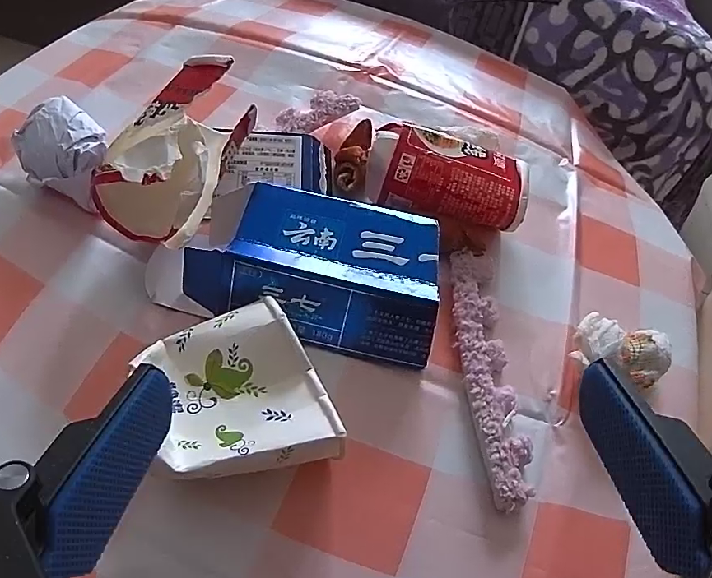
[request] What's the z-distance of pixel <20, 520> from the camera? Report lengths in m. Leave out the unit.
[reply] 0.059
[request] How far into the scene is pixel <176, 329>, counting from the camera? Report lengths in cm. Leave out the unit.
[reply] 24.8
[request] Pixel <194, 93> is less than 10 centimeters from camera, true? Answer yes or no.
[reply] No.
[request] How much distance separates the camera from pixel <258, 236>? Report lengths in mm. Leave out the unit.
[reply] 250
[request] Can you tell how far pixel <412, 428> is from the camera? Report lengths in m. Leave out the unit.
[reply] 0.235
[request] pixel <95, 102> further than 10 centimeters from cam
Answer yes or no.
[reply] Yes.
